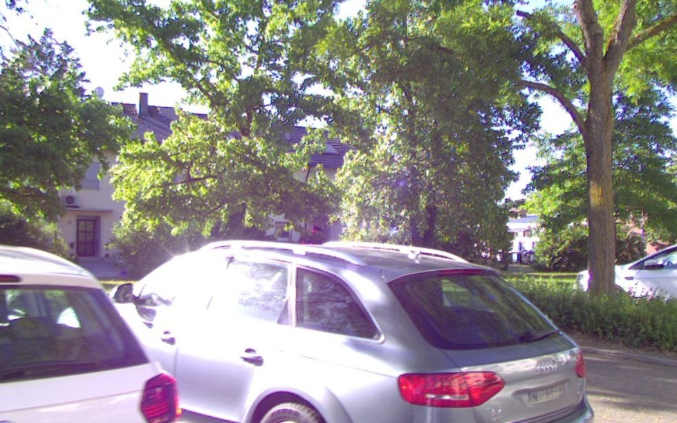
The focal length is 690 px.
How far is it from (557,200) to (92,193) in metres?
24.8

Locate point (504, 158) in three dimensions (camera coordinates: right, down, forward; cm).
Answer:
(567, -175, 2455)

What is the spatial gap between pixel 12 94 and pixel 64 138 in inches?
67.4

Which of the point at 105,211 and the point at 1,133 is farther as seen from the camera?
the point at 105,211

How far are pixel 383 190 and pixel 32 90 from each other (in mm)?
12404

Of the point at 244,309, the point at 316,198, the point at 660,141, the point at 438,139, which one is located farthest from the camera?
the point at 660,141

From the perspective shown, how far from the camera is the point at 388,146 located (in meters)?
28.9

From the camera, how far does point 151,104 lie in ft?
137

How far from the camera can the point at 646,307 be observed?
11030mm

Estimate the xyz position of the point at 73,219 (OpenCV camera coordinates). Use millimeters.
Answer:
(-13891, 400, 34904)

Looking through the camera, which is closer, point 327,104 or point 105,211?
point 327,104

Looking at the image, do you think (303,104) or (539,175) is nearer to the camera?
(303,104)

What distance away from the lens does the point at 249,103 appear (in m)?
17.8

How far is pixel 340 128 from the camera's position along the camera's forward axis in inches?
774

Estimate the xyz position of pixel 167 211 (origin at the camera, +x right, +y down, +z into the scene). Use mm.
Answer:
(-5491, 5, 21465)

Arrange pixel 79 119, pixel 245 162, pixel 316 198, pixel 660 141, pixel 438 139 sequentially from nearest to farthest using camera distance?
pixel 79 119 < pixel 245 162 < pixel 316 198 < pixel 438 139 < pixel 660 141

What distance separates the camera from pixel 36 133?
56.9 feet

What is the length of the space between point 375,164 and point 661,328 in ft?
52.0

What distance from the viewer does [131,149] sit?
1747 centimetres

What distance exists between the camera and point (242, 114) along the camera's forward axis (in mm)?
19537

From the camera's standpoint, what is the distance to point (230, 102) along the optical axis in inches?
671

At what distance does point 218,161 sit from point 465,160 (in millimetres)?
12464

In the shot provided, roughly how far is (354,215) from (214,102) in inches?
294
